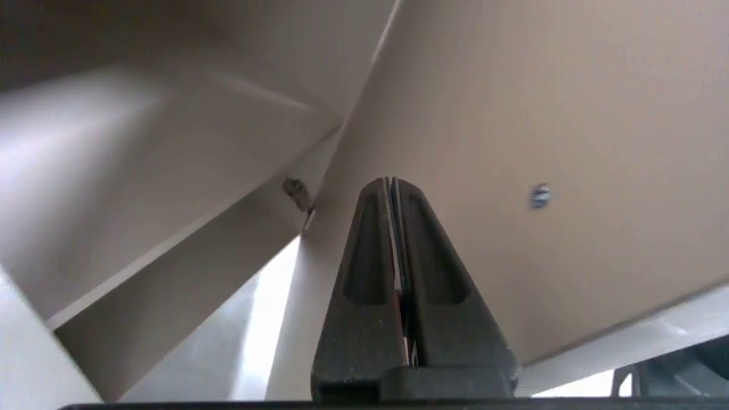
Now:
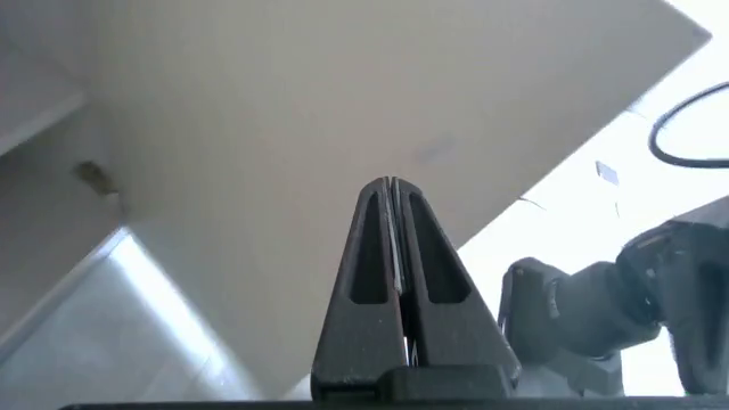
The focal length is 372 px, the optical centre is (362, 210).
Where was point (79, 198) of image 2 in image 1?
[263, 206]
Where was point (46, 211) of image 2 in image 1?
[238, 212]
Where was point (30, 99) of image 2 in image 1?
[296, 121]
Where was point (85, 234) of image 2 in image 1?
[264, 237]
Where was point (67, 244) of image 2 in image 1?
[251, 243]
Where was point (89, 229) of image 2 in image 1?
[267, 233]
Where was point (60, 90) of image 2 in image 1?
[314, 117]
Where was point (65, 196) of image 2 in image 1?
[252, 202]
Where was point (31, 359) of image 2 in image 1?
[198, 338]
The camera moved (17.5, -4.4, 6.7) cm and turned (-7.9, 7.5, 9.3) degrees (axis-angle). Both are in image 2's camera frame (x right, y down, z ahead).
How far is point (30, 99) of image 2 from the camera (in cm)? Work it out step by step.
In image 1: (296, 121)
Lens distortion: small
Without the rotation = (296, 121) rotated by (7.9, -7.5, -9.3) degrees = (221, 78)
Parallax in x = 221 - 30 = 191 px
Pixels from centre = 221 - 362 = -141 px
Depth = (focal length · move right - pixels from centre · move ahead) / parallax = (372 · 17.5 - (-141) · 6.7) / 191 = (6510 - (-944.7)) / 191 = 7454.7 / 191 = 39.0 cm
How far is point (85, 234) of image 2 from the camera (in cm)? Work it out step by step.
In image 1: (264, 237)
Lens distortion: small
Without the rotation = (264, 237) rotated by (7.9, -7.5, -9.3) degrees = (212, 206)
Parallax in x = 212 - 85 = 127 px
Pixels from centre = 212 - 362 = -150 px
Depth = (focal length · move right - pixels from centre · move ahead) / parallax = (372 · 17.5 - (-150) · 6.7) / 127 = (6510 - (-1005)) / 127 = 7515 / 127 = 59.2 cm
